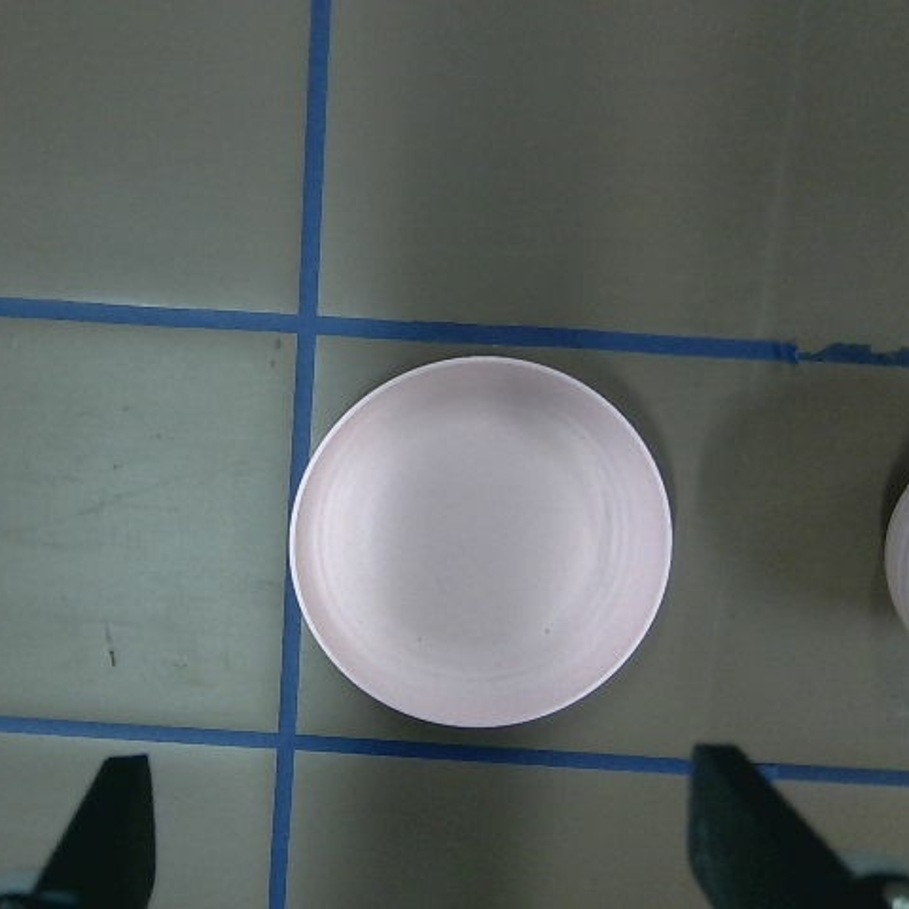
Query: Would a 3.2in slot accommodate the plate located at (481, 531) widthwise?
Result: no
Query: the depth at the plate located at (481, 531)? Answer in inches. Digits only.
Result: 18.9
